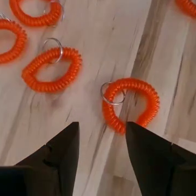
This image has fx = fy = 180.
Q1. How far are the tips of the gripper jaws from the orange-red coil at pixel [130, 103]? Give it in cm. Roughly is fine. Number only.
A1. 7

